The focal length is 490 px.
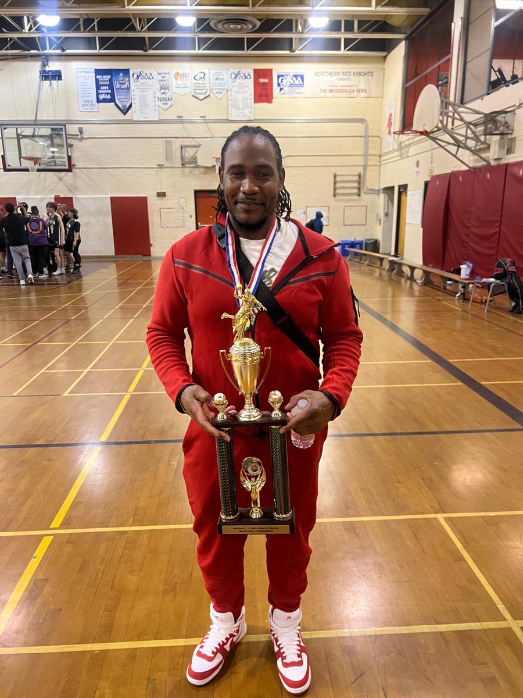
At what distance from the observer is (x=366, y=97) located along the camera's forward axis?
631 inches

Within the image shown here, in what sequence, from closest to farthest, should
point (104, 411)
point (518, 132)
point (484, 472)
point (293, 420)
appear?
1. point (293, 420)
2. point (484, 472)
3. point (104, 411)
4. point (518, 132)

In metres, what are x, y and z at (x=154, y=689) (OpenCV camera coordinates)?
(-0.38, 1.20, 1.73)

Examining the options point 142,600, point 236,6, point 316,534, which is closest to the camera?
point 142,600

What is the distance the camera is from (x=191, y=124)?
16062 mm

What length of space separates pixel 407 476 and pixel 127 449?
1.92 meters

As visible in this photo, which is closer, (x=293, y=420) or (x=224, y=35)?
(x=293, y=420)

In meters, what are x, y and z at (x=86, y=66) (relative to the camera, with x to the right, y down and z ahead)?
(-5.53, -8.95, 15.52)

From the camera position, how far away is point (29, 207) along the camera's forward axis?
16.4m

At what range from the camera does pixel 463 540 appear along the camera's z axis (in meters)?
2.49

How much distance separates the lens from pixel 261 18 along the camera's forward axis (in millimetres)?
13031

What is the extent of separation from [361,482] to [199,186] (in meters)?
15.1

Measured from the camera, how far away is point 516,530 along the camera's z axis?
2.57 metres

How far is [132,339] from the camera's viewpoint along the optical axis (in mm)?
6500

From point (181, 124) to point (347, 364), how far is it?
54.3 ft

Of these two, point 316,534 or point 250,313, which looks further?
point 316,534

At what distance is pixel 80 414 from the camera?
163 inches

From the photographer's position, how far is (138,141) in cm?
1616

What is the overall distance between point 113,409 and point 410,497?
2.57 m

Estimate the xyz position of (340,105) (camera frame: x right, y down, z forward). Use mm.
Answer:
(2581, -7973, 16062)

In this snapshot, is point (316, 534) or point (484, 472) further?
point (484, 472)

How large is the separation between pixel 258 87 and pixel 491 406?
14.7 meters

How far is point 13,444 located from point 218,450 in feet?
9.28
